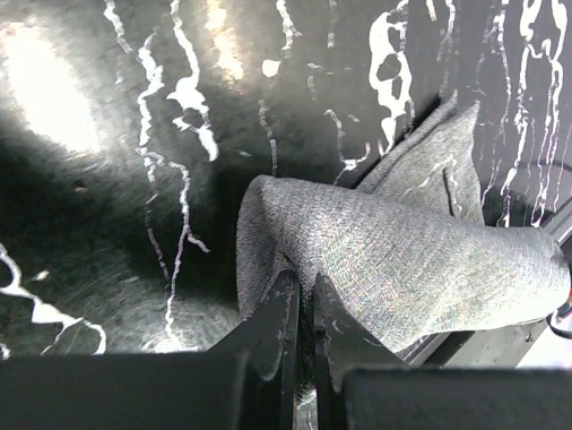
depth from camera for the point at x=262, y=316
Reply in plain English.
The range from the camera to the point at x=262, y=316 is 10.1 centimetres.
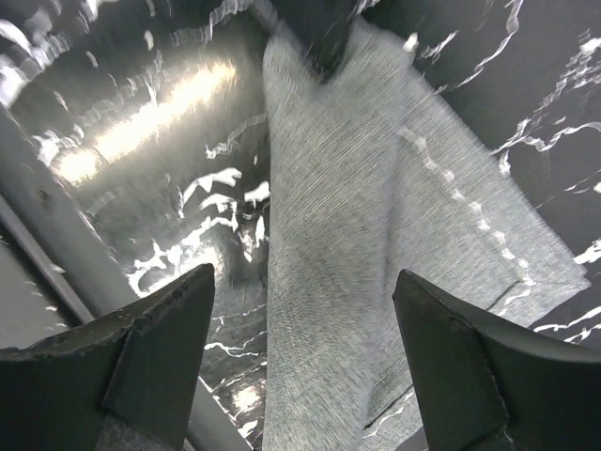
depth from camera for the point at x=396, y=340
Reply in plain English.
The range from the camera to the point at x=396, y=340 is 21.7 centimetres.
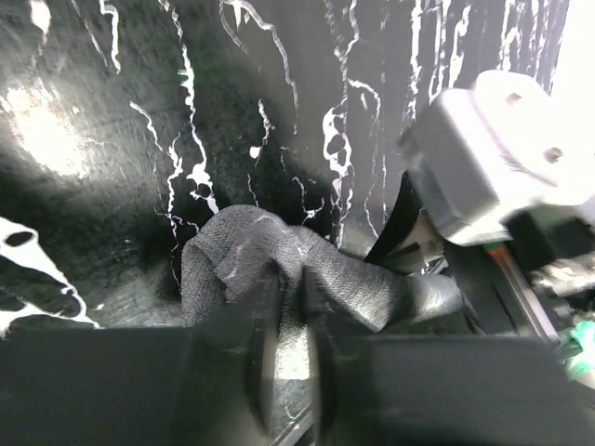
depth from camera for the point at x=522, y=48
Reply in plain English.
The range from the camera to the point at x=522, y=48 is 42.6 centimetres.
